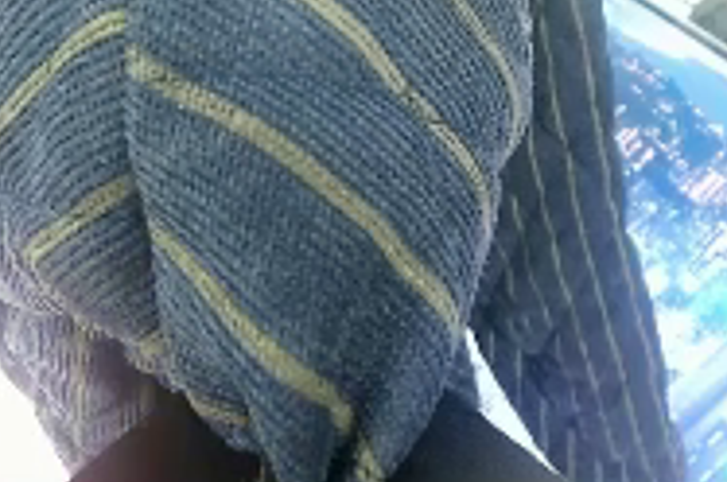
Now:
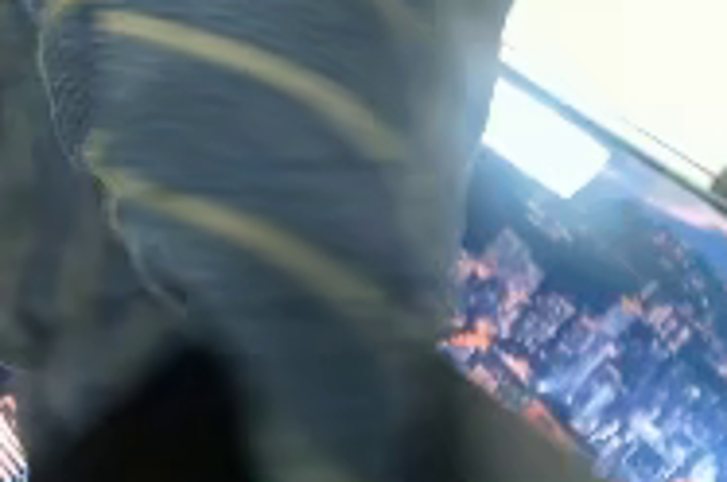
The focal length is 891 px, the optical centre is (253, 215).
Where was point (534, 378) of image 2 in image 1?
hidden
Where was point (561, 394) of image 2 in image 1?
hidden
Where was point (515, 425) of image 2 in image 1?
on the gripper
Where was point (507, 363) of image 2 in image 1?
hidden
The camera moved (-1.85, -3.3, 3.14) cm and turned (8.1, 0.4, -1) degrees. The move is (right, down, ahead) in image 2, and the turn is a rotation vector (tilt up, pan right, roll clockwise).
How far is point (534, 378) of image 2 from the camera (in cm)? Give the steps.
Same point in image 1: hidden, so can't triangulate
Depth ~ 63.9 cm
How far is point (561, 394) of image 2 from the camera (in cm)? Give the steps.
Same point in image 1: hidden, so can't triangulate
Depth ~ 63.2 cm
